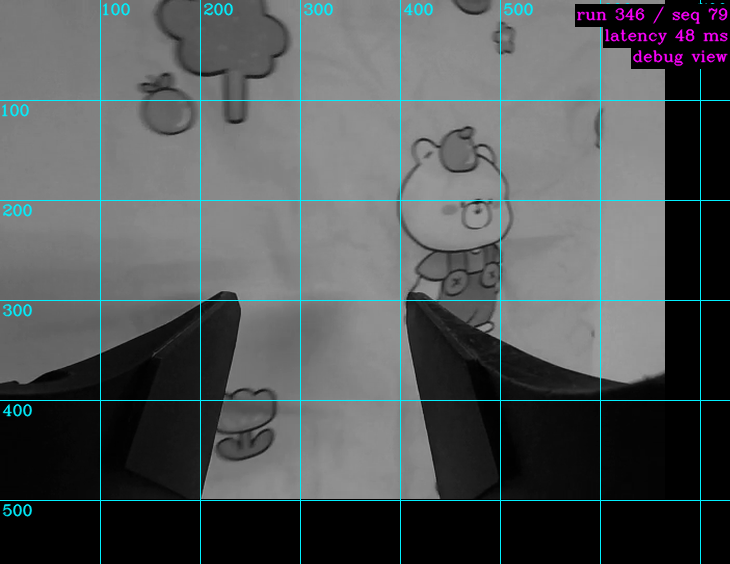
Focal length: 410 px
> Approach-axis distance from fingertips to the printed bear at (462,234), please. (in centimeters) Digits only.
7.0
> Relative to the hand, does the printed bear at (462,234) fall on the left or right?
right
